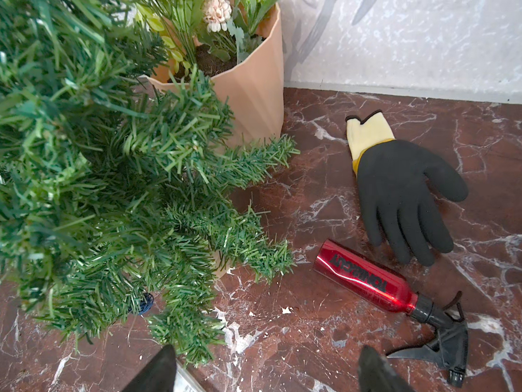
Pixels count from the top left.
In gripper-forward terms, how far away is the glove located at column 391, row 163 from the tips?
Approximately 0.291 meters.

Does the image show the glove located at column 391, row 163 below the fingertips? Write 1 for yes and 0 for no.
0.

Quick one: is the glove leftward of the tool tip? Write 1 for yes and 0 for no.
0

